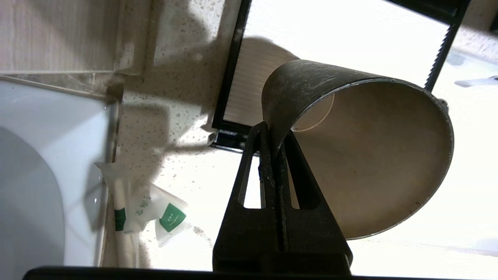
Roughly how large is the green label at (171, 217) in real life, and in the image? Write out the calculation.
True size ≈ 2.6 cm
Edge pixels: (163, 227), (178, 209)
Apparent size = sqrt((178 - 163)^2 + (227 - 209)^2) = 23 px
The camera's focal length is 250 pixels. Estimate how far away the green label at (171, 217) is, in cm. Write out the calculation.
Distance = focal length * true size / apparent size = 250 * 2.6 / 23 = 28.3 cm
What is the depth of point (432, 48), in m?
0.26
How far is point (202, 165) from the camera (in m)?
0.32
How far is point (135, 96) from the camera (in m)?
0.29
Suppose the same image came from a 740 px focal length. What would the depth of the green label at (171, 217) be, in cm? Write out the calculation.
Distance = focal length * true size / apparent size = 740 * 2.6 / 23 = 83.7 cm
